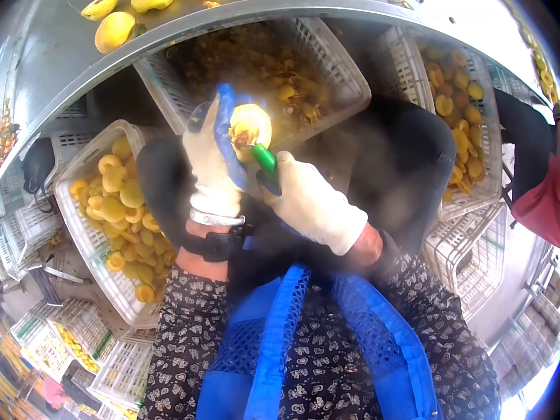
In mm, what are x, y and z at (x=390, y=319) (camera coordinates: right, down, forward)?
(96, 91, 148)

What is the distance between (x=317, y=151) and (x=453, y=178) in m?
0.435

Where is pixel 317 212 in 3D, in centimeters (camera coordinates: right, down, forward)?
(3.7, 0.2, 21.4)

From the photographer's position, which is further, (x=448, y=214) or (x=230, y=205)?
(x=448, y=214)

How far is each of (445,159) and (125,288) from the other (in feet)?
2.797

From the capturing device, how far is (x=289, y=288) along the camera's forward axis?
0.207 metres

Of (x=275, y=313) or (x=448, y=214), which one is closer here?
(x=275, y=313)

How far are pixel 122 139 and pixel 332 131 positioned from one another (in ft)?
1.859

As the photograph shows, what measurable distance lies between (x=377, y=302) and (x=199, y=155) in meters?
0.227

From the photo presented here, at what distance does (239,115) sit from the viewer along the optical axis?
0.219m

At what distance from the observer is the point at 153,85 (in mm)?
316

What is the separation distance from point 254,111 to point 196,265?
0.188 meters

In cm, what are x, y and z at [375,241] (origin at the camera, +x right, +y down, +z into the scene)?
(10.5, 3.3, 21.8)

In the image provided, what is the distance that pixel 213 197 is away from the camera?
0.701 feet

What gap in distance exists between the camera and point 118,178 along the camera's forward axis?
1.163 ft

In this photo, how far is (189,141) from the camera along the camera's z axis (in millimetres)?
211

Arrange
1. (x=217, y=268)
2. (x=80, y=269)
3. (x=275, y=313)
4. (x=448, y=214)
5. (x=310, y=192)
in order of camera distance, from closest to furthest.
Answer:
(x=275, y=313), (x=310, y=192), (x=217, y=268), (x=448, y=214), (x=80, y=269)

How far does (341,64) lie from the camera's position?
13.29 inches

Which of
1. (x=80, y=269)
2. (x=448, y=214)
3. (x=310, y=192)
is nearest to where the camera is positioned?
(x=310, y=192)

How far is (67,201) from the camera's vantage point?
39.2 centimetres

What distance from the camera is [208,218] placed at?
0.212 metres

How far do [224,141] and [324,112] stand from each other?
15.12 inches

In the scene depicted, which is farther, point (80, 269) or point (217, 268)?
point (80, 269)
